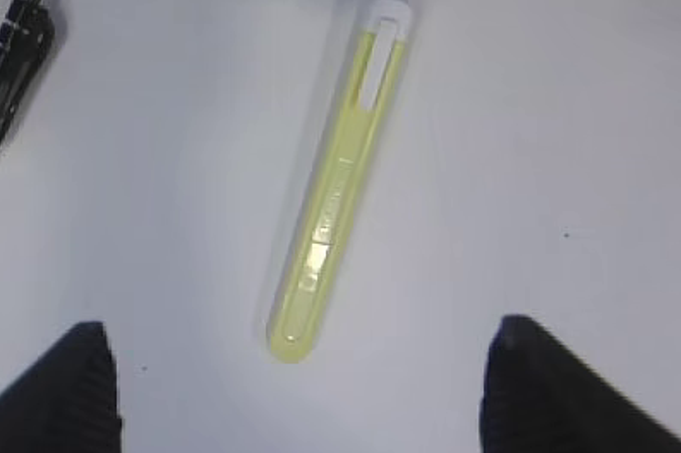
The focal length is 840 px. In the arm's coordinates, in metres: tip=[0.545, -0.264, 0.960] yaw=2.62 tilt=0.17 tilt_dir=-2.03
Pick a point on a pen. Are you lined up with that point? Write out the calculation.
Pen: pixel (26, 36)
Spot straight below the gripper: (288, 114)
Gap right in the picture ~ -0.083 m
Gap up in the picture ~ 0.026 m
Picture right, in the arm's axes = (cos(yaw), sin(yaw)) = (cos(2.62), sin(2.62)) = (-0.867, 0.498)
Picture up, in the arm's axes = (-sin(yaw), cos(yaw)) = (-0.498, -0.867)
Move = gap right * picture right + gap up * picture up = -0.083 * (-0.867, 0.498) + 0.026 * (-0.498, -0.867) = (0.059, -0.064) m
Target = tip + move = (0.545, -0.264) + (0.059, -0.064) = (0.604, -0.328) m
Length of the move = sqrt(0.059**2 + (-0.064)**2) = 0.087 m
Lined up (within 0.02 m)? 0.087 >= 0.02, so no
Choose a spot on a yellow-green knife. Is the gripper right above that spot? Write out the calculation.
Yellow-green knife: pixel (350, 139)
Spot straight below the gripper: (288, 114)
Gap right in the picture ~ 0.020 m
Gap up in the picture ~ -0.007 m
Picture right, in the arm's axes = (cos(yaw), sin(yaw)) = (cos(2.62), sin(2.62)) = (-0.867, 0.498)
Picture up, in the arm's axes = (-sin(yaw), cos(yaw)) = (-0.498, -0.867)
Move = gap right * picture right + gap up * picture up = 0.020 * (-0.867, 0.498) + (-0.007) * (-0.498, -0.867) = (-0.014, 0.016) m
Target = tip + move = (0.545, -0.264) + (-0.014, 0.016) = (0.531, -0.248) m
Length of the move = sqrt((-0.014)**2 + 0.016**2) = 0.021 m
Lined up (within 0.02 m)? 0.021 >= 0.02, so no
